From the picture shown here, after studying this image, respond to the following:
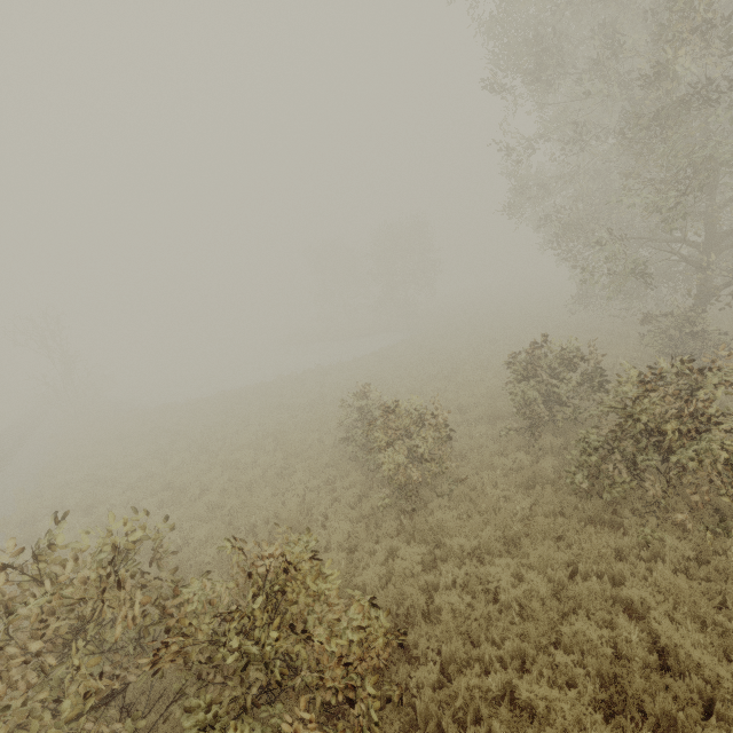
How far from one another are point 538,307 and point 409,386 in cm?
2029

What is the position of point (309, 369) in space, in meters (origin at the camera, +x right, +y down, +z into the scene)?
(-4.17, 0.21, 26.97)

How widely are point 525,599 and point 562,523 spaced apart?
259 centimetres

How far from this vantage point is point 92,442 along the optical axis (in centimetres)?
2011

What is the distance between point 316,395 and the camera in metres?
20.0

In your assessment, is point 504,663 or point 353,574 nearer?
point 504,663

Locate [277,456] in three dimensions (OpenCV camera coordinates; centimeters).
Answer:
(-313, 317, 1293)

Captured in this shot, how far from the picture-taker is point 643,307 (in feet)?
61.4

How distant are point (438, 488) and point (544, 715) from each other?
17.3 ft

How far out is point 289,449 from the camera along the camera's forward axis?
13.0 m

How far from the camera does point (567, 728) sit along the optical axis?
13.6 ft

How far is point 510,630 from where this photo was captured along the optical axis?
5621 millimetres

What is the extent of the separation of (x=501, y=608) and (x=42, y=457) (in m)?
23.6

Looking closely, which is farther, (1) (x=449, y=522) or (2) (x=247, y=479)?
(2) (x=247, y=479)

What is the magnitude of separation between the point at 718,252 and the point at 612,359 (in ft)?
17.0

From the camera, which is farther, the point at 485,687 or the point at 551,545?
the point at 551,545

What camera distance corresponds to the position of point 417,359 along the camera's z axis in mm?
22344

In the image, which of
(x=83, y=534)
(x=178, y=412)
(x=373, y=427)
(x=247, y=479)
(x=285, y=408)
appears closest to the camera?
(x=83, y=534)

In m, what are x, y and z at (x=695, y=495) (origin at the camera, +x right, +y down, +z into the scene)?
(5.71, 2.23, 6.35)

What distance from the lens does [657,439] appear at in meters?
6.15

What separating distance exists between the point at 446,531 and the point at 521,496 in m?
2.21

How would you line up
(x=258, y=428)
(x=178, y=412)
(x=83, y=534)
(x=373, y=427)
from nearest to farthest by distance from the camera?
1. (x=83, y=534)
2. (x=373, y=427)
3. (x=258, y=428)
4. (x=178, y=412)
